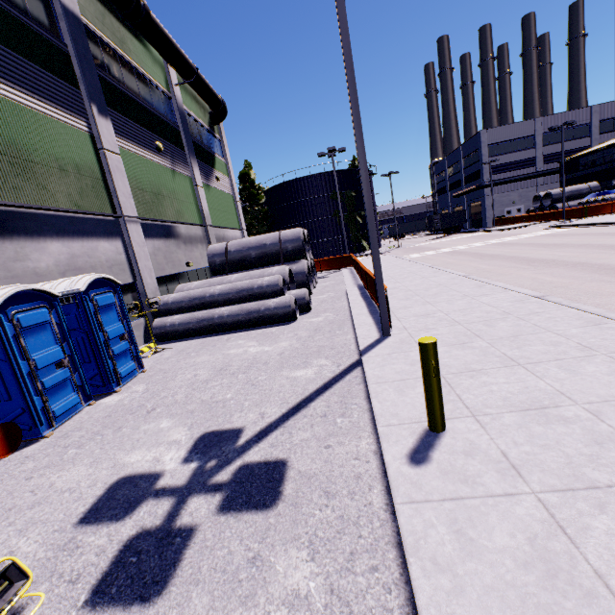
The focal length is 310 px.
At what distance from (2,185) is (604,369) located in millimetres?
13315

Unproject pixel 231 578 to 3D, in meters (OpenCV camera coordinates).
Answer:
(-0.67, 2.38, 2.71)

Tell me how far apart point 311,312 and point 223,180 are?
17.9 m

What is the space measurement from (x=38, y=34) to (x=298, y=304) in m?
12.2

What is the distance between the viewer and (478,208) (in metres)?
54.5

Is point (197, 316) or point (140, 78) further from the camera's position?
point (140, 78)

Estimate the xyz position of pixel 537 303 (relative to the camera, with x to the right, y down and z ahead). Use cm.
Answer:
(598, -11, 800)

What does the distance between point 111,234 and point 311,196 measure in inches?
1425

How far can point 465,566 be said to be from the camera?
232 cm

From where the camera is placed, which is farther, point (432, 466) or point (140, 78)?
point (140, 78)

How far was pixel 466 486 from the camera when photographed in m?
3.00

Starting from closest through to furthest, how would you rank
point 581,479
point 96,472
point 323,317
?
point 581,479, point 96,472, point 323,317

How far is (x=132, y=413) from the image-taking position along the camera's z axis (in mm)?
6367

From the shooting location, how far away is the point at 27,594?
9.51ft

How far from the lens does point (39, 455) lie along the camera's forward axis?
5414mm

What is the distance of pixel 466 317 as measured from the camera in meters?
7.93

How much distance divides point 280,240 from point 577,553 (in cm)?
1603

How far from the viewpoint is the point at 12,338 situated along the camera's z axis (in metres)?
5.80

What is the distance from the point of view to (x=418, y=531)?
2646 millimetres

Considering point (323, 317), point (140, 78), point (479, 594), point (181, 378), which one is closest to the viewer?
point (479, 594)

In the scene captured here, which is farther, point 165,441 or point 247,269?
point 247,269

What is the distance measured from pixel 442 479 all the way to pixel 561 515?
3.08 feet

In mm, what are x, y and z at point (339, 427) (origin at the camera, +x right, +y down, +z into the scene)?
(479, 1780, 4574)
